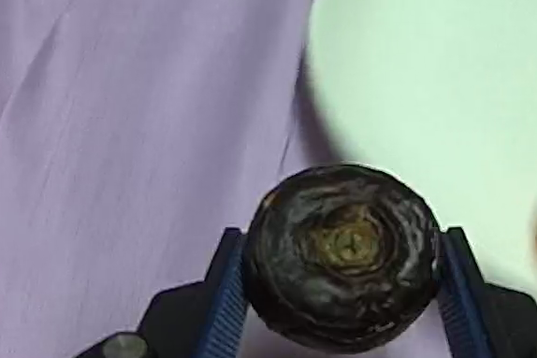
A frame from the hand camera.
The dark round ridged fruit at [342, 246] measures 3.8 cm across.
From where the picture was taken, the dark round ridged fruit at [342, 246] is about 10.9 cm away.
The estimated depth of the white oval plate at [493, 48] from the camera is 26.7 cm.
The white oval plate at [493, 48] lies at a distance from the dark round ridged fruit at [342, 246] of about 18.1 cm.
